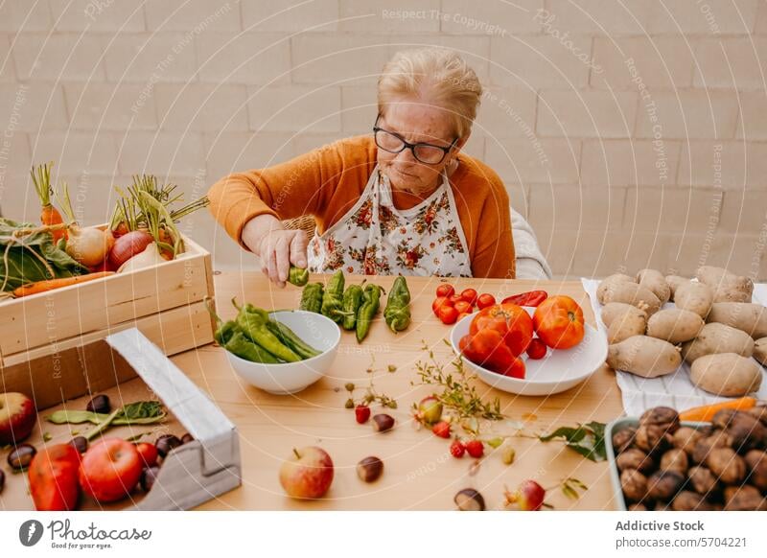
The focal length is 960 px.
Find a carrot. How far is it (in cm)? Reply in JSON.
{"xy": [57, 283], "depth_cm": 142.1}
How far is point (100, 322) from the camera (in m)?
1.438
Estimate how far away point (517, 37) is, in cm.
267.6
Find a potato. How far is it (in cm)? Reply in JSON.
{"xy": [644, 357], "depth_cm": 145.4}
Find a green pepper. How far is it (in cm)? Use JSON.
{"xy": [262, 332], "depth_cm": 141.1}
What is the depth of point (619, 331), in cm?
153.2
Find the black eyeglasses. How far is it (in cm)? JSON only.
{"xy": [416, 149], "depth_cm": 180.0}
